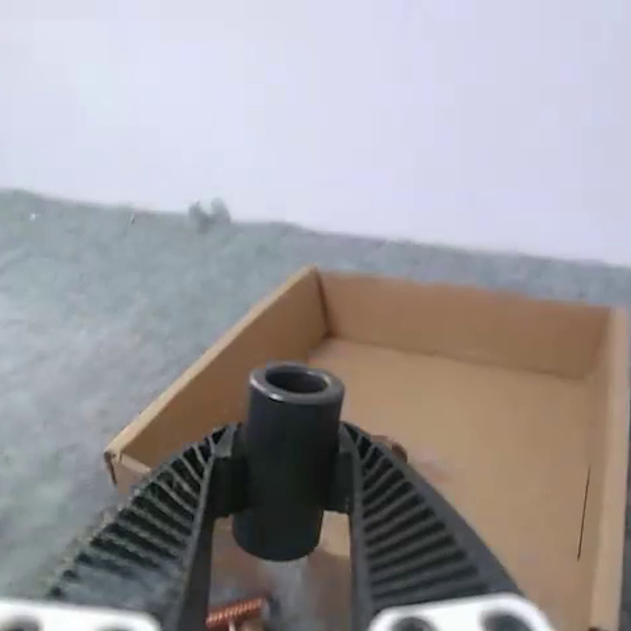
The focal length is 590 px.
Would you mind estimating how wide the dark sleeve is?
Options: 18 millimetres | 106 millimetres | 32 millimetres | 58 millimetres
18 millimetres
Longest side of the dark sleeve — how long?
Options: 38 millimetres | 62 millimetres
38 millimetres
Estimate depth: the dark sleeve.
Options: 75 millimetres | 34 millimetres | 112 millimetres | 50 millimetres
112 millimetres
